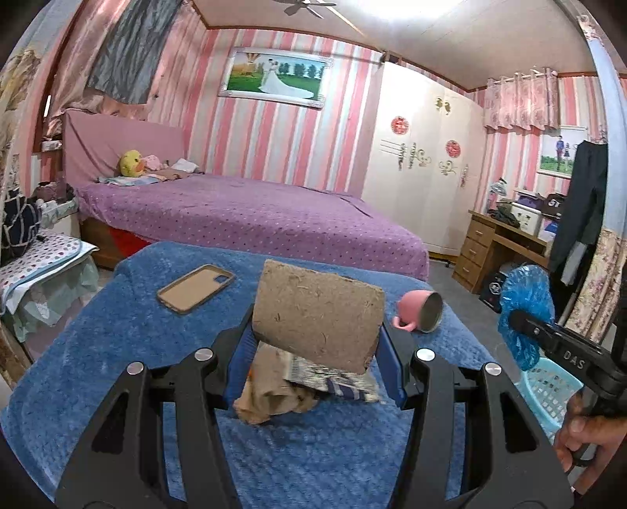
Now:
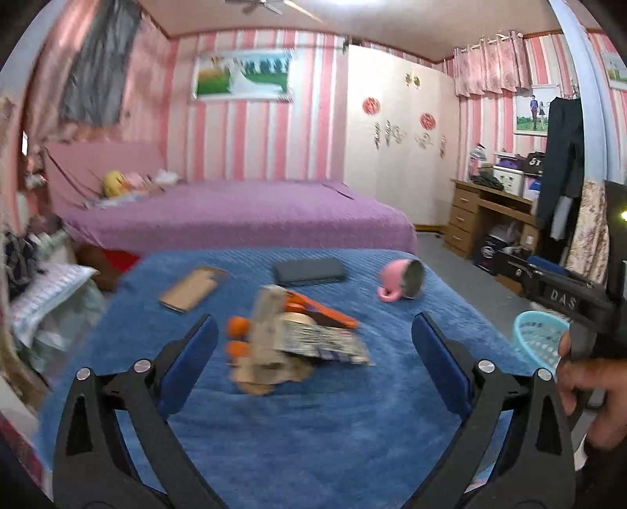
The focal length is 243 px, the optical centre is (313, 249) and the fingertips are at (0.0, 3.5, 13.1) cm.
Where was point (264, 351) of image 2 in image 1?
[271, 378]
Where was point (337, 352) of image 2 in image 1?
[349, 388]
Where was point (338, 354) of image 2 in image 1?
[350, 390]
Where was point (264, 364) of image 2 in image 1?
[267, 393]
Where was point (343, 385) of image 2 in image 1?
[349, 421]
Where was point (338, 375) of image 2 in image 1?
[345, 410]
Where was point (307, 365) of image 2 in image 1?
[311, 397]
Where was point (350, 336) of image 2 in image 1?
[363, 370]
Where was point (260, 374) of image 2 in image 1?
[262, 402]
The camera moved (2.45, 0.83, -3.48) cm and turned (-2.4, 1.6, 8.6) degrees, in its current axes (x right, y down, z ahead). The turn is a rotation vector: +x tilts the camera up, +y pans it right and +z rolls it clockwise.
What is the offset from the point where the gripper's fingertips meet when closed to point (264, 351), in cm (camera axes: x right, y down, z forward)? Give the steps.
Match in image 1: (271, 378)
Lens distortion: too large to triangulate
Depth by eye ~ 23.4 cm
Right of the camera ~ -5.1 cm
Down from the camera ~ 10.6 cm
Offset = (right, down, depth) - fingertips = (-5.1, 10.6, 23.4) - (0.0, 3.5, 13.1) = (-5.1, 7.1, 10.3) cm
Would the fingertips close on that exact spot? no
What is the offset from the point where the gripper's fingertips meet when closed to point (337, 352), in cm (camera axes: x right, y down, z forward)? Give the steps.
Match in image 1: (349, 388)
Lens distortion: too large to triangulate
Depth by eye ~ 27.2 cm
Right of the camera ~ 3.0 cm
Down from the camera ~ 12.5 cm
Offset = (right, down, depth) - fingertips = (3.0, 12.5, 27.2) - (0.0, 3.5, 13.1) = (3.0, 9.0, 14.1) cm
Would the fingertips close on that exact spot? no
